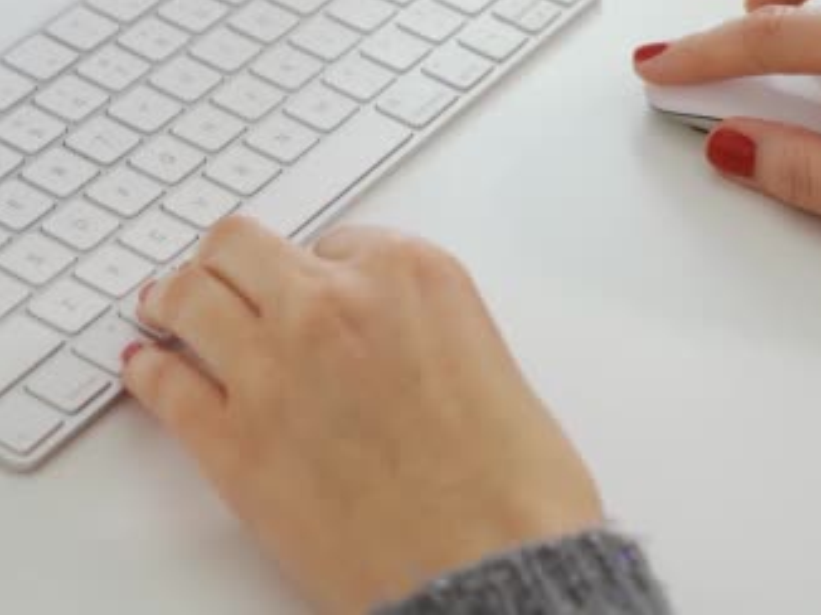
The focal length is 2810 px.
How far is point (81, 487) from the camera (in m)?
0.768
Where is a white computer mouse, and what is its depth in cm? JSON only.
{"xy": [797, 107], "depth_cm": 87.7}
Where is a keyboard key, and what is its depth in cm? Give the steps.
Location: (326, 172)
Endpoints: (260, 220), (399, 124)
Apparent size = sqrt((399 - 260)**2 + (220 - 124)**2) = 169 px
Physical size ~ 5.1 cm
Depth = focal length * physical size / apparent size = 2810 * 5.1 / 169 = 84.8 cm
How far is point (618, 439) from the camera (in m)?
0.787
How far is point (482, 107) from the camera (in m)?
0.892
